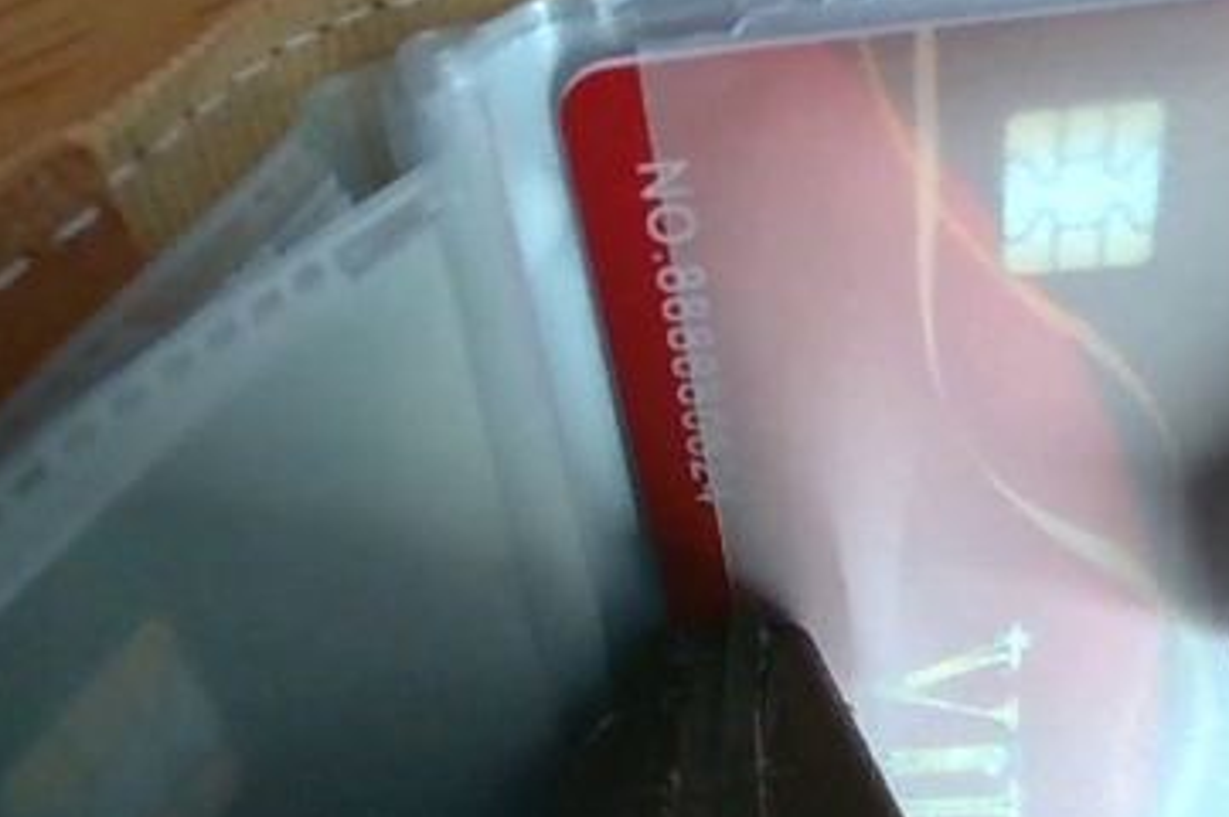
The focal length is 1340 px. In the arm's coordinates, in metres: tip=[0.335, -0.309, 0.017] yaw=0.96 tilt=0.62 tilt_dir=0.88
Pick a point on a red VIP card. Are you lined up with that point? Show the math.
Red VIP card: pixel (1050, 338)
Spot straight below the gripper: (674, 645)
Gap right in the image ≈ 0.014 m
Gap up in the image ≈ 0.032 m
Image right, in the arm's axes = (cos(yaw), sin(yaw)) = (cos(0.96), sin(0.96)) = (0.574, 0.819)
Image up, in the arm's axes = (-sin(yaw), cos(yaw)) = (-0.819, 0.574)
Move = gap right * image right + gap up * image up = 0.014 * (0.574, 0.819) + 0.032 * (-0.819, 0.574) = (-0.018, 0.030) m
New position = tip + move = (0.335, -0.309) + (-0.018, 0.030) = (0.317, -0.279) m
Length of the move = sqrt((-0.018)^2 + 0.030^2) = 0.035 m
Lined up (within 0.02 m)? 0.035 >= 0.02, so no
